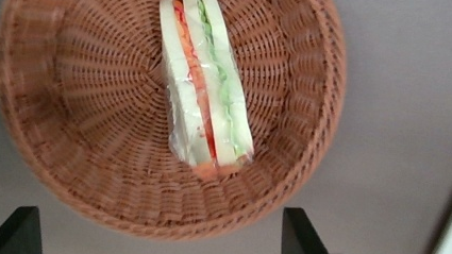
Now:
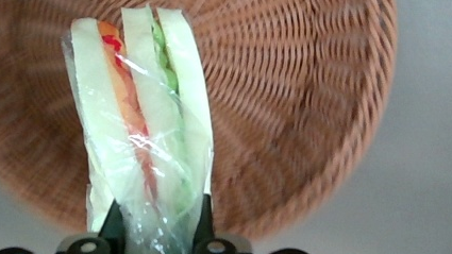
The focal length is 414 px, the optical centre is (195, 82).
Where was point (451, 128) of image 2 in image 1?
[403, 122]
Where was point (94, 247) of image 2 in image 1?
on the gripper
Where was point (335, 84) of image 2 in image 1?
[305, 91]
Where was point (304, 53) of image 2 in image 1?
[281, 69]
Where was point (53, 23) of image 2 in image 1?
[84, 59]
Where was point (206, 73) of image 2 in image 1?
hidden
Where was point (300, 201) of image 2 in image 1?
[286, 184]
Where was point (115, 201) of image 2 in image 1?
moved
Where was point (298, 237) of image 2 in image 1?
hidden
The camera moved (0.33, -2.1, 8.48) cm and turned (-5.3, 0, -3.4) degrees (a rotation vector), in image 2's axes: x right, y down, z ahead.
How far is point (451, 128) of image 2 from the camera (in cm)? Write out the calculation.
In image 1: (403, 122)
Lens distortion: small
Without the rotation = (403, 122) rotated by (5.3, 0, 3.4) degrees = (400, 96)
Parallax in x = 400 - 451 = -51 px
Pixels from centre = 400 - 195 = 205 px
Depth = (focal length * move right - pixels from centre * move ahead) / parallax = (414 * 0.33 - 205 * 8.48) / (-51) = (136.62 - 1738.4) / (-51) = -1601.78 / (-51) = 31.4 cm
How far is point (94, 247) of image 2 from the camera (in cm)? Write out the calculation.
In image 1: it moves with the camera, so can't triangulate
Depth by eye ~ 11.6 cm
